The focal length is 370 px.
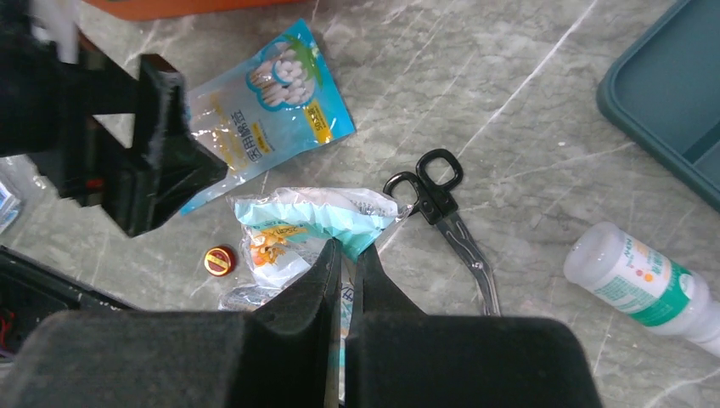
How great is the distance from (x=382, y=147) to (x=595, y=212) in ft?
0.530

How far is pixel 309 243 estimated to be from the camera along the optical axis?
0.144 meters

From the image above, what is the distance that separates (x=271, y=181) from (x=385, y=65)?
0.132 m

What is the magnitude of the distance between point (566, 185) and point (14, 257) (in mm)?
521

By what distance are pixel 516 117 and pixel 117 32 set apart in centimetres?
35.7

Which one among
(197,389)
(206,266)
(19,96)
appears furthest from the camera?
(206,266)

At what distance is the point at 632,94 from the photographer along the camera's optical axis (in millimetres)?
251

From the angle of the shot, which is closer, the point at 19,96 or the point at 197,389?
the point at 197,389

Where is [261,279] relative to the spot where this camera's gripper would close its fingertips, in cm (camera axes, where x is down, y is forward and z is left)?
(1.3, 0.3, 3.8)

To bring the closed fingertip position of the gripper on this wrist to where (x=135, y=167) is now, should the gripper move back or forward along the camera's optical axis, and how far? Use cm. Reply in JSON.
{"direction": "forward", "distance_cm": 3.0}

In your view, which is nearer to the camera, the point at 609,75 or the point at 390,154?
the point at 609,75

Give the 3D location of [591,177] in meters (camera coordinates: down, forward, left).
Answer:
(-0.018, 0.260, -0.160)

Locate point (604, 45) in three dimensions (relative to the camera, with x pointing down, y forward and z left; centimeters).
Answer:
(-10.9, 25.5, -16.6)

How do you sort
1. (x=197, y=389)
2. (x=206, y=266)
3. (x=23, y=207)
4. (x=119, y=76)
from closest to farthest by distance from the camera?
1. (x=197, y=389)
2. (x=119, y=76)
3. (x=206, y=266)
4. (x=23, y=207)

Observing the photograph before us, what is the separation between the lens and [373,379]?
3.0 cm

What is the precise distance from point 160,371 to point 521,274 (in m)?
0.280

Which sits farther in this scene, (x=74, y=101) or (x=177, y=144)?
(x=177, y=144)

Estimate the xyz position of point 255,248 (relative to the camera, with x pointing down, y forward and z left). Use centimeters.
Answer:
(1.8, 14.6, 4.4)

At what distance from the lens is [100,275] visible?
35.2 centimetres

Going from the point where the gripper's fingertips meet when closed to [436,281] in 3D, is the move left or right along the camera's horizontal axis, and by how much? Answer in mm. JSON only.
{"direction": "right", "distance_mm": 60}

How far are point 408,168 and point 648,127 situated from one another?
0.156 meters

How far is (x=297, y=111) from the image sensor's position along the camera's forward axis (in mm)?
286

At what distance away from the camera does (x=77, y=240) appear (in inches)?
13.99

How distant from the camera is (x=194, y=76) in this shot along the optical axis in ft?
1.052

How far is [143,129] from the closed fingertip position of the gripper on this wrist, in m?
0.118

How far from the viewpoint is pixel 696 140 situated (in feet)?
0.801

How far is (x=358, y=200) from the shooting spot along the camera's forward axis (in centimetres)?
14.1
